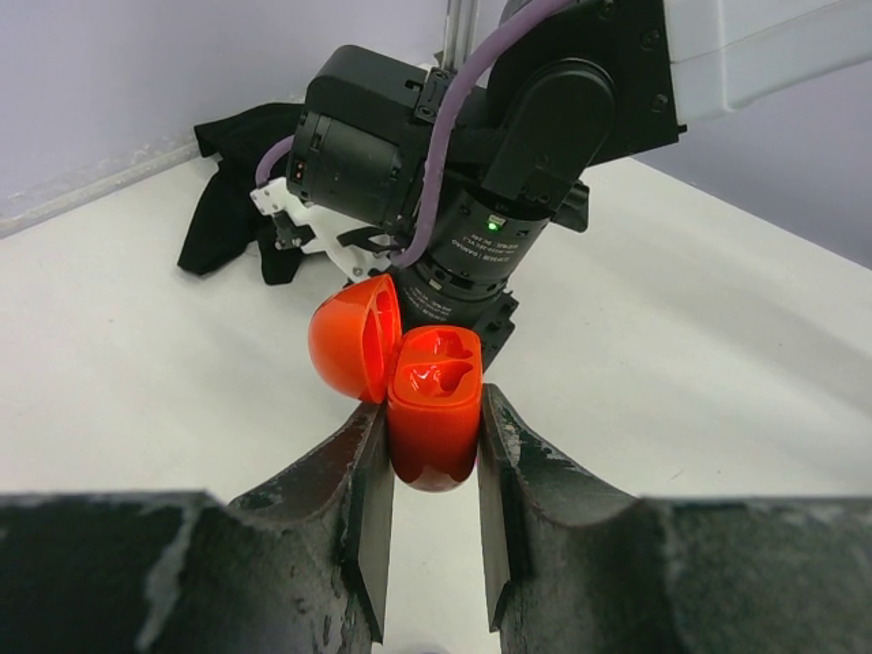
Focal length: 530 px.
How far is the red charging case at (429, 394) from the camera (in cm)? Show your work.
Actual size ≈ 4.7 cm
Opposite edges: (346, 287), (475, 454)
Size in the image = √((475 - 346)² + (454 - 287)²) = 211 px
Distance = focal length · actual size / size in the image = 530 · 4.7 / 211 = 11.8 cm
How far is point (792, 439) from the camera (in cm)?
41.8
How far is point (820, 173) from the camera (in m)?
0.62
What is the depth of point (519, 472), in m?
0.09
